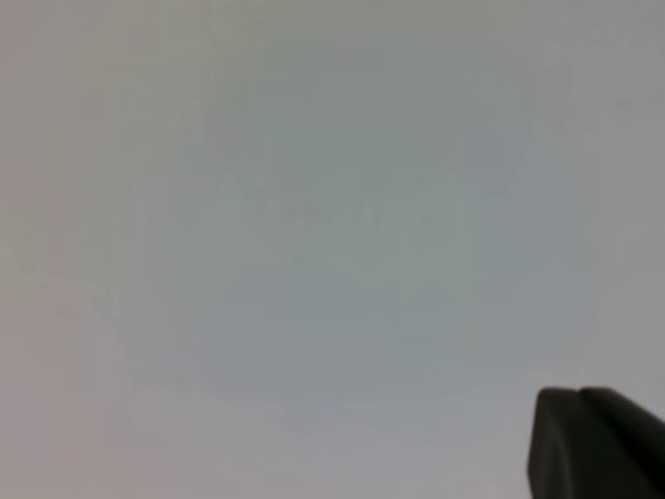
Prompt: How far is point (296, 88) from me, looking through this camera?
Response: 34.8 cm.

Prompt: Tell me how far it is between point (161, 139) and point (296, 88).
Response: 8.1 cm.

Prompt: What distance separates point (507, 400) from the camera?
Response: 38.9 cm.

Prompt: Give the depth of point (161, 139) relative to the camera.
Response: 35.5 cm.

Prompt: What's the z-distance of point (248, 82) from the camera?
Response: 34.8 cm.

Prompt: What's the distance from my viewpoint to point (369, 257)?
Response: 36.8 cm.

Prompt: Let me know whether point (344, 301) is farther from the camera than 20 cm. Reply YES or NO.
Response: YES.

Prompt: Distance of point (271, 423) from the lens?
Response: 39.6 cm.

